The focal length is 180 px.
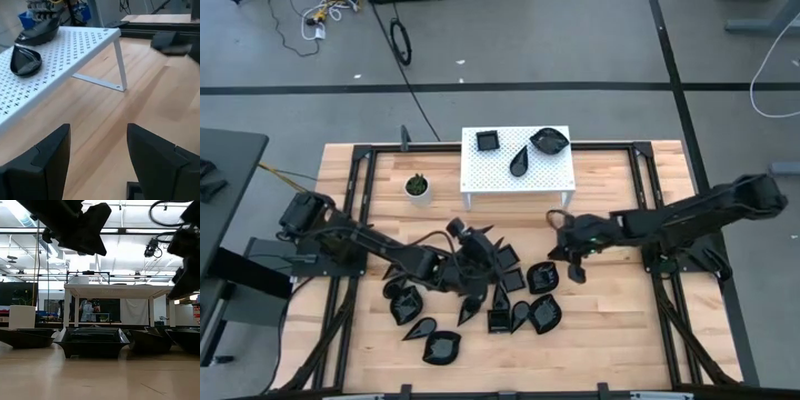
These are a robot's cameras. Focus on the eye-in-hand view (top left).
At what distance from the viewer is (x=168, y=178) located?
6.6 centimetres

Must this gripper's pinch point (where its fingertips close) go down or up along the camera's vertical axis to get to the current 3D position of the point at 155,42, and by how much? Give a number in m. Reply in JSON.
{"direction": "up", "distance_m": 0.099}

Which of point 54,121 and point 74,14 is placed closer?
point 54,121

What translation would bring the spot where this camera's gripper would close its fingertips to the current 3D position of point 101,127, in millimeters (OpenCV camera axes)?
(3, 31, 229)

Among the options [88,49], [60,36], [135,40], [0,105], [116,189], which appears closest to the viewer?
[0,105]

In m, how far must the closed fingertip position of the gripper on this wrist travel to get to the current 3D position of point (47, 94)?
0.147

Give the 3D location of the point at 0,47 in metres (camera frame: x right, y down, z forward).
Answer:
(-1.834, -0.972, 3.164)

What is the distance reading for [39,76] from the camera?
25.5 cm

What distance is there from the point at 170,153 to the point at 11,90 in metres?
0.231

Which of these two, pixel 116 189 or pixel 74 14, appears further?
pixel 74 14

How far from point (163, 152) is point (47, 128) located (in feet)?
1.078

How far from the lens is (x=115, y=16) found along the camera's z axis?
2.559m

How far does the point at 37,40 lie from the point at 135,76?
9.16 inches

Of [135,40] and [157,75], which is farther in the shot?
[135,40]

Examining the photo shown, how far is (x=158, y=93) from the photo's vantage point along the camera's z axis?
1.235 ft

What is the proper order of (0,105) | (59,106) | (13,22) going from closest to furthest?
(0,105) → (59,106) → (13,22)

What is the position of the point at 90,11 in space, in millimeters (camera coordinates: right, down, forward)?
(-138, -1265, 2588)

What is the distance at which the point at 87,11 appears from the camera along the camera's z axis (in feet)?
9.013

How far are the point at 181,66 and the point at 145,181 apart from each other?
1.300ft

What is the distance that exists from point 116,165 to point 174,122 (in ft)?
0.407

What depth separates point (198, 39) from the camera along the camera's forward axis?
225 mm

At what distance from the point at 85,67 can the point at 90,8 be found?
236.2 cm

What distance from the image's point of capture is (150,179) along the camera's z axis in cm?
7.9

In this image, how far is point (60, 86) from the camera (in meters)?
0.475

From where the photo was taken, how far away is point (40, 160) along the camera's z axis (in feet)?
0.201

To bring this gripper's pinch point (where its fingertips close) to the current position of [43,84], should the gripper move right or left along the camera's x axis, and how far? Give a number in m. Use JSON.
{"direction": "left", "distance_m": 0.076}

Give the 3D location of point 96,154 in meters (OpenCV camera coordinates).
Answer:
(-0.007, 0.090, 0.299)
